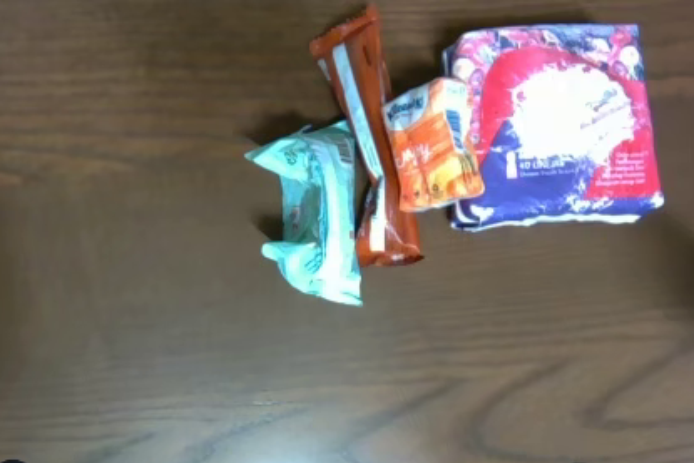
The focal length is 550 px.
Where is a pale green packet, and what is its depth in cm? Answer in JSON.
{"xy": [310, 157], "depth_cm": 33.3}
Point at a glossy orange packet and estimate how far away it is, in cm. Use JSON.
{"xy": [347, 49], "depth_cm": 36.4}
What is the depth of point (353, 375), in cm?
38.6
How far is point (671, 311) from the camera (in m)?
0.409
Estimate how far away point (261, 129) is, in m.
0.378
